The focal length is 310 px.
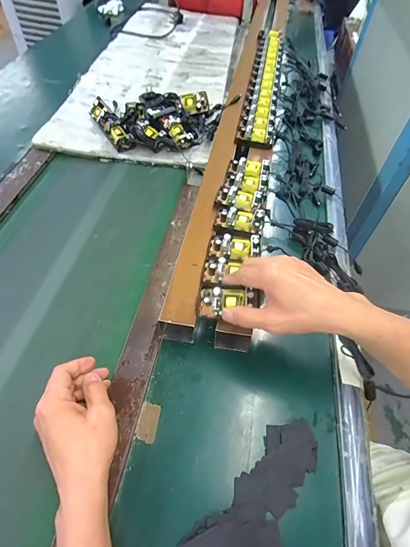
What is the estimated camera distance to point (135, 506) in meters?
0.307

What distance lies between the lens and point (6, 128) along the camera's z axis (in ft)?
2.677

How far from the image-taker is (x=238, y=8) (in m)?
1.492

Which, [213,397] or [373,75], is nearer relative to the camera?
[213,397]

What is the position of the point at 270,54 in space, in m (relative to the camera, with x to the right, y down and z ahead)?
(0.202, -0.651, 1.024)

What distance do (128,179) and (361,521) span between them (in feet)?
2.318

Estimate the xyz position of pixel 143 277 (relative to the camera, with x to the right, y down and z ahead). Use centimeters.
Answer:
(-10.2, 1.2, 51.8)

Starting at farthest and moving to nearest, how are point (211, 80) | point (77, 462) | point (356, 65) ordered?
1. point (356, 65)
2. point (211, 80)
3. point (77, 462)

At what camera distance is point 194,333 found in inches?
17.46

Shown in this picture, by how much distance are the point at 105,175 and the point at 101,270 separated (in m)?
0.286

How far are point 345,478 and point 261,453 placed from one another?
0.098m

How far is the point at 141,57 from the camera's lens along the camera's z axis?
1084mm

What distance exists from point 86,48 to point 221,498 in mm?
2282

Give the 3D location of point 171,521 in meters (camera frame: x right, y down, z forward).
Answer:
(-0.036, 0.268, 0.297)

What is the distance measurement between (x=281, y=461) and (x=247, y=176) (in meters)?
0.476

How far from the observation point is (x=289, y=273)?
0.336 meters

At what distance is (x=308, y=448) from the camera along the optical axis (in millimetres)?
338

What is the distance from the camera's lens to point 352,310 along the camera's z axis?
321 mm

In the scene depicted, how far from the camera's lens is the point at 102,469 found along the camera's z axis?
0.913 ft

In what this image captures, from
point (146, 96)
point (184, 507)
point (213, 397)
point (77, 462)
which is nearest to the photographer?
point (77, 462)

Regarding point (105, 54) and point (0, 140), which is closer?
point (0, 140)

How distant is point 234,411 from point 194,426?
2.16 inches
